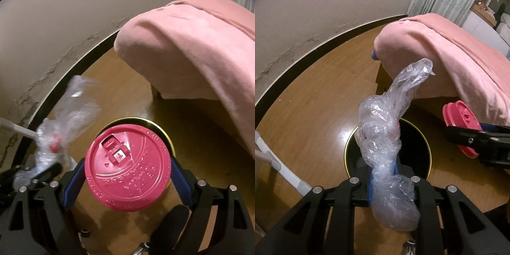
Q1. what is distance of the pink blanket at (x=461, y=58) to the camera
[a] 24.2 centimeters
[b] 52.3 centimeters
A1. a

Q2. Range to the dark skirting board at (x=300, y=65)?
[a] 13.3 centimeters
[b] 27.8 centimeters
[c] 58.3 centimeters
A2. c

Q3. Is the lid at (x=461, y=121) less than 10 centimeters from the camera?
[a] Yes
[b] No
A3. b

Q4. Calculate the distance from the point at (x=398, y=199) to the point at (x=380, y=107).
[a] 8.0 centimeters
[b] 16.4 centimeters
A4. a

Q5. Distance of the point at (x=372, y=37) from camera < 200 centimeters?
[a] Yes
[b] No
A5. a

